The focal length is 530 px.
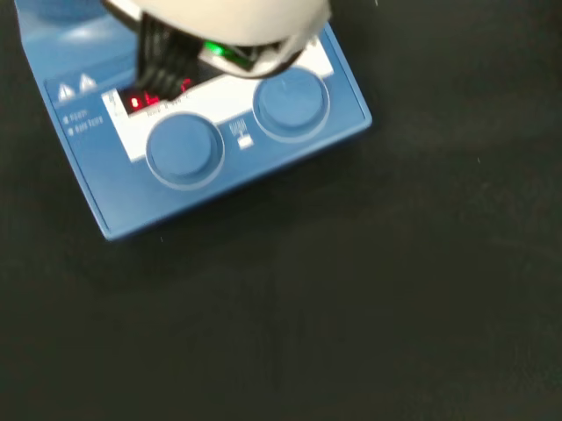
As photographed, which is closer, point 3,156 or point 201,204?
point 201,204

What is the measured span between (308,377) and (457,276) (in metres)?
0.095

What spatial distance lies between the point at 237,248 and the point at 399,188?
0.328ft

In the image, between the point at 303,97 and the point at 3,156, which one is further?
the point at 3,156

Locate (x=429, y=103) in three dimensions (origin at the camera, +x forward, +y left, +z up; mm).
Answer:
(329, -89, 66)

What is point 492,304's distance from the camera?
0.281 m

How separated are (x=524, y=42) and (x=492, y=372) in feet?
0.668

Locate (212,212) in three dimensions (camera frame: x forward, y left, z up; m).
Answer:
(0.316, 0.042, -0.001)

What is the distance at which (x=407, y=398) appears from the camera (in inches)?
10.56

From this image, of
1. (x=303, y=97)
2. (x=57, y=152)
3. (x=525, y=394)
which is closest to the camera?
(x=525, y=394)

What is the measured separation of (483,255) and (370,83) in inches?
4.97

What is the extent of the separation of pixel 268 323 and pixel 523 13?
9.99 inches

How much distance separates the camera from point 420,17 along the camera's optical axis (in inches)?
13.89

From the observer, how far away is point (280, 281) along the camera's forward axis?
296 millimetres

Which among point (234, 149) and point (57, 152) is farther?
point (57, 152)

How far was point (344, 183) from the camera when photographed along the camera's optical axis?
0.314 m

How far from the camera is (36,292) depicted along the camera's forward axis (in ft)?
1.014

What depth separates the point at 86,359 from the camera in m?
0.293

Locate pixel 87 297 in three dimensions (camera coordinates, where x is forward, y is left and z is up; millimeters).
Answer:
(305, 111, -49)

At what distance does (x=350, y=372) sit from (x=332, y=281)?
0.157 ft

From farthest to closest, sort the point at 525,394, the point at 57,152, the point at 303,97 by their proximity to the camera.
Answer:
the point at 57,152
the point at 303,97
the point at 525,394

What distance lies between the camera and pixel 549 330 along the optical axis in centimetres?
27.3

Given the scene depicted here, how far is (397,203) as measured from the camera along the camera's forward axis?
0.307 m
